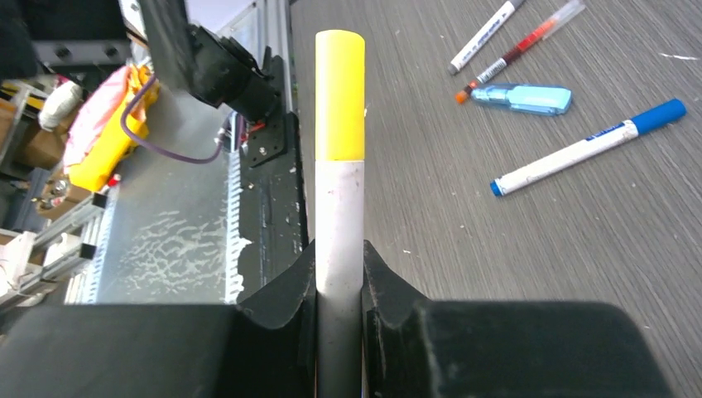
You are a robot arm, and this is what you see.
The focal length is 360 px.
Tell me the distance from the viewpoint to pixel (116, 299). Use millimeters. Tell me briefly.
599 mm from the camera.
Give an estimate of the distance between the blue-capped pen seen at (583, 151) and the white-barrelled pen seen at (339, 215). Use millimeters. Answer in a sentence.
It comes to 280 mm.
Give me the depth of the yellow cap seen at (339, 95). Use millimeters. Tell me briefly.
Maybe 81 mm.
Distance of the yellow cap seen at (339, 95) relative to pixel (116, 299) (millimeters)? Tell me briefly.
Best guess: 673 mm.
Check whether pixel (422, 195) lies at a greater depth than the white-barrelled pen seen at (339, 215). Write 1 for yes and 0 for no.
1
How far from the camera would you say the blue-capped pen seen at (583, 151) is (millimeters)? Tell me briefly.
Somewhere near 284 mm.
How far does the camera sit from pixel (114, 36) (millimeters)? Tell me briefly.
About 185 mm from the camera.
